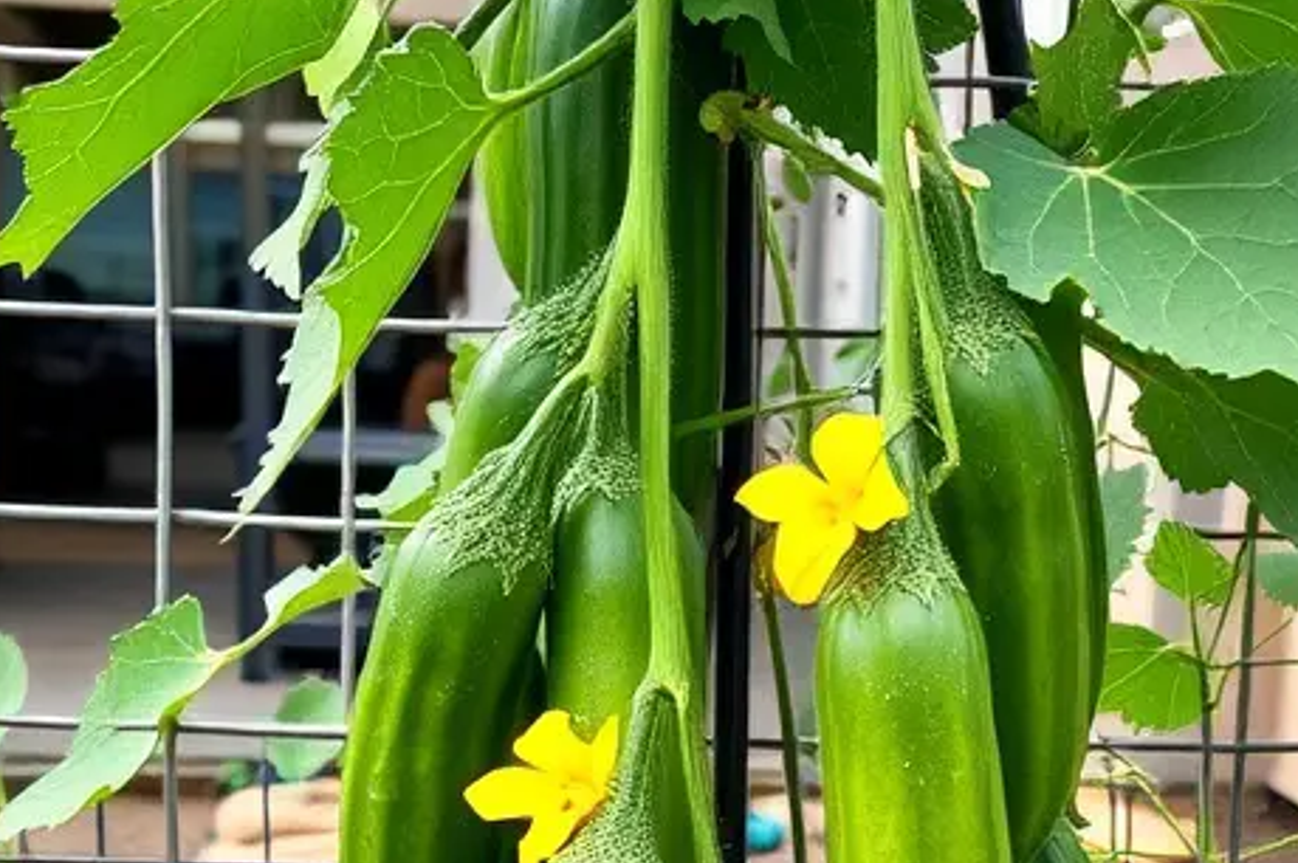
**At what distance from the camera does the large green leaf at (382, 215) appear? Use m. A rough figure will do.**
The camera is 0.68 m from the large green leaf at (382, 215).

